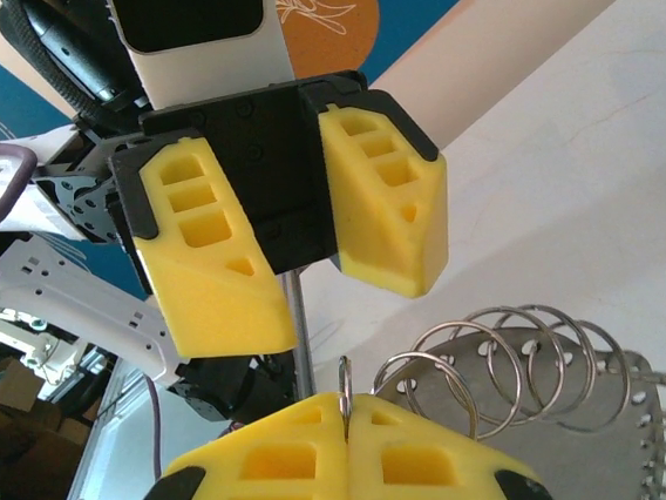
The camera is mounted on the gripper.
Input: What's the camera depth reading for the surface at column 164, row 201, in metres?
Output: 0.113 m.
Input: Calculate the distance from the surface at column 164, row 201 to the surface at column 325, row 193. Give it in metres.
Output: 0.060 m.
Input: From this vantage point, how far off is the surface at column 325, row 193, in metres?
Output: 0.158 m.
Input: Estimate the distance from the camera to the surface at column 26, row 461. Give it in metres.
Output: 2.567 m.
Input: How much more remote from the camera is the surface at column 462, row 237 than the surface at column 100, row 48, in metres?
Output: 0.340 m.
Input: Of the surface at column 317, row 250 and the surface at column 27, row 337, which is a longer way from the camera?
Output: The surface at column 27, row 337.
Input: Distance from the surface at column 317, row 250 to the surface at column 26, row 461, in metres?
Output: 3.152 m.
